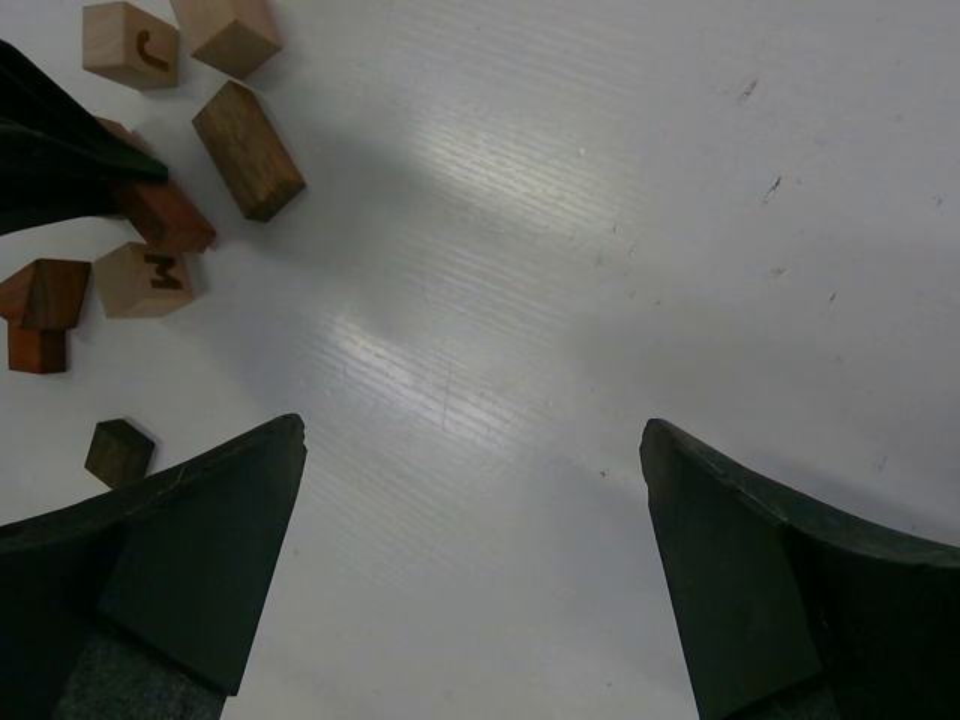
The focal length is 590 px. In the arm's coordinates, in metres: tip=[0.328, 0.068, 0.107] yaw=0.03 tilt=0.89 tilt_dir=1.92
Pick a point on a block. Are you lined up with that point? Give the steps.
Block: pixel (261, 176)
Where the gripper would land if lowered vertically: (566, 391)
Error right in the image ≈ -0.136 m
Error up in the image ≈ 0.095 m
Image right, in the arm's axes = (cos(yaw), sin(yaw)) = (cos(0.03), sin(0.03)) = (1.000, 0.030)
Image up, in the arm's axes = (-sin(yaw), cos(yaw)) = (-0.030, 1.000)
Move = error right × image right + error up × image up = -0.136 × (1.000, 0.030) + 0.095 × (-0.030, 1.000) = (-0.139, 0.091) m
Goal = tip + move = (0.328, 0.068) + (-0.139, 0.091) = (0.189, 0.159) m
Distance to move = √((-0.139)² + 0.091²) = 0.166 m
Lined up (within 0.02 m)? 0.166 ≥ 0.02, so no
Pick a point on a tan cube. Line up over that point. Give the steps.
Tan cube: pixel (141, 281)
Where the gripper would land if lowered vertically: (566, 391)
Error right in the image ≈ -0.200 m
Error up in the image ≈ 0.049 m
Image right, in the arm's axes = (cos(yaw), sin(yaw)) = (cos(0.03), sin(0.03)) = (1.000, 0.030)
Image up, in the arm's axes = (-sin(yaw), cos(yaw)) = (-0.030, 1.000)
Move = error right × image right + error up × image up = -0.200 × (1.000, 0.030) + 0.049 × (-0.030, 1.000) = (-0.201, 0.043) m
Goal = tip + move = (0.328, 0.068) + (-0.201, 0.043) = (0.127, 0.111) m
Distance to move = √((-0.201)² + 0.043²) = 0.206 m
Lined up already (within 0.02 m)? 0.206 ≥ 0.02, so no
